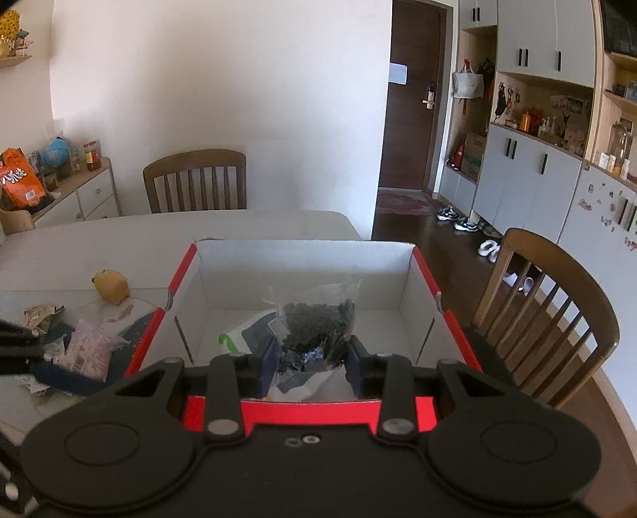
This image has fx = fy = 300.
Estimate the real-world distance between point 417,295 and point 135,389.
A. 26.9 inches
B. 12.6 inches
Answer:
B
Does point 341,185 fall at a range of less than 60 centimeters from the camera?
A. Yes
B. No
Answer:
B
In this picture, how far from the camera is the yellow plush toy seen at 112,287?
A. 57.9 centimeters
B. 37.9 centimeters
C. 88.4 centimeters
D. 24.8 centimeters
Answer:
B
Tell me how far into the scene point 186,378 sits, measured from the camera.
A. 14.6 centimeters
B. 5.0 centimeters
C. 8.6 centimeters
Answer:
C
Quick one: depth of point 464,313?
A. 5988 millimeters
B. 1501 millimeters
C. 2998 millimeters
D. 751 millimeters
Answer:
B
